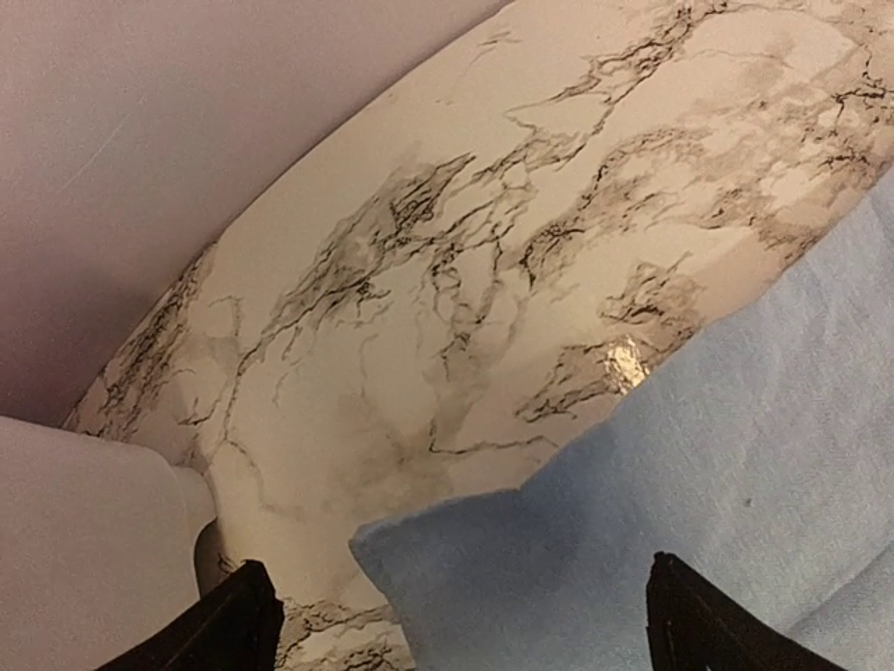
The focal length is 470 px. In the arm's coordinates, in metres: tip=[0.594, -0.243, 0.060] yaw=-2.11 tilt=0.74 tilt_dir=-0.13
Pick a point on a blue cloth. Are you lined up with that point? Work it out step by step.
Blue cloth: pixel (743, 462)
Where the gripper would land if it went straight down: (496, 563)
Error right in the picture ≈ 0.072 m
Error up in the picture ≈ 0.023 m
Picture right, in the arm's axes = (cos(yaw), sin(yaw)) = (cos(-2.11), sin(-2.11)) = (-0.513, -0.858)
Picture up, in the arm's axes = (-sin(yaw), cos(yaw)) = (0.858, -0.513)
Move = error right × picture right + error up × picture up = 0.072 × (-0.513, -0.858) + 0.023 × (0.858, -0.513) = (-0.017, -0.074) m
Target = tip + move = (0.594, -0.243) + (-0.017, -0.074) = (0.577, -0.317) m
Distance to move = √((-0.017)² + (-0.074)²) = 0.076 m
Lined up (within 0.02 m)? 0.076 ≥ 0.02, so no
